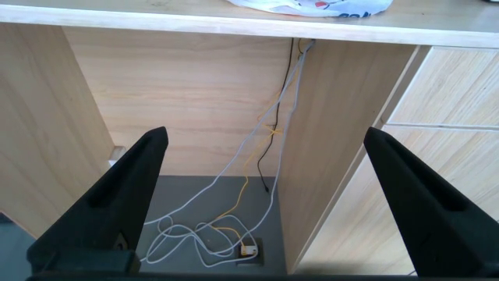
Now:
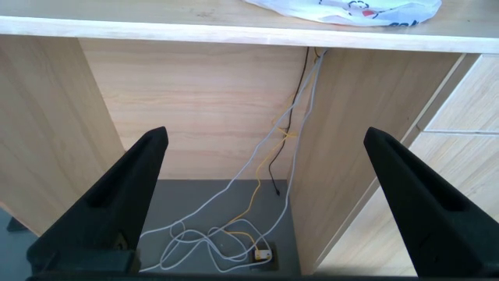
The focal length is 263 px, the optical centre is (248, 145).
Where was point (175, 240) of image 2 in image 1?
[163, 234]
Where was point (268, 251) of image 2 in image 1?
[254, 247]
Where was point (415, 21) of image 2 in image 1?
[367, 13]
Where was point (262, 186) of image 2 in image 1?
[250, 182]
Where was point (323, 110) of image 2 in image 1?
[306, 106]
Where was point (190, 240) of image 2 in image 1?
[177, 234]
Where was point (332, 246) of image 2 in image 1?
[312, 241]
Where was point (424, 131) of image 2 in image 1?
[387, 124]
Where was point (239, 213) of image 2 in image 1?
[227, 209]
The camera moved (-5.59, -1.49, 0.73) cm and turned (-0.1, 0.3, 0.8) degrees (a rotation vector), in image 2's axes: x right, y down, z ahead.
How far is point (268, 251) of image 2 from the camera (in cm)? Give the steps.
Same point in image 1: (254, 247)
Lens distortion: small
Without the rotation = (254, 247) rotated by (0.1, -0.3, -0.8) degrees = (254, 246)
Shift in x = 254 − 268 = -14 px
Pixels from centre = 254 − 248 = 6 px
Depth = (focal length × move right − pixels from centre × move ahead) ÷ shift = (263 × (-5.59) − 6 × 0.73) ÷ (-14) = (-1470.17 − 4.38) ÷ (-14) = -1474.55 ÷ (-14) = 105.3 cm
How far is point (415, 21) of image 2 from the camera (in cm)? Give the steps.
Same point in image 1: (367, 13)
Lens distortion: small
Without the rotation = (367, 13) rotated by (0.1, -0.3, -0.8) degrees = (364, 11)
Shift in x = 364 − 415 = -51 px
Pixels from centre = 364 − 248 = 116 px
Depth = (focal length × move right − pixels from centre × move ahead) ÷ shift = (263 × (-5.59) − 116 × 0.73) ÷ (-51) = (-1470.17 − 84.68) ÷ (-51) = -1554.85 ÷ (-51) = 30.5 cm
